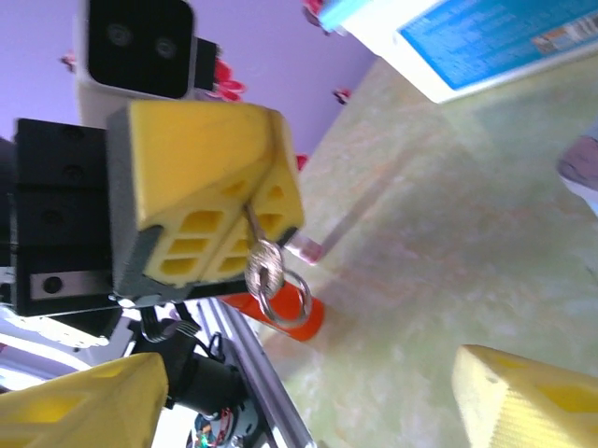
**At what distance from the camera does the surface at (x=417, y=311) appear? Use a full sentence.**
The surface at (x=417, y=311) is at a depth of 31.3 centimeters.

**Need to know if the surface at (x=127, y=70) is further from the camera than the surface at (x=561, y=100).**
no

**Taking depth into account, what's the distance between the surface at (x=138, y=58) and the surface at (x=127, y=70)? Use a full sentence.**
A string stretched from the surface at (x=138, y=58) to the surface at (x=127, y=70) would measure 0.7 centimeters.

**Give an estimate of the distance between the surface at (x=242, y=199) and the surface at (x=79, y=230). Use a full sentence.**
The surface at (x=79, y=230) lies at a distance from the surface at (x=242, y=199) of about 7.4 centimeters.

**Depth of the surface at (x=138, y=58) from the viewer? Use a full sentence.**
In this image, the depth of the surface at (x=138, y=58) is roughly 14.5 centimeters.

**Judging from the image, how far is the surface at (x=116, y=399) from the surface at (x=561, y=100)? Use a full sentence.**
The surface at (x=116, y=399) and the surface at (x=561, y=100) sit about 38.4 centimeters from each other.

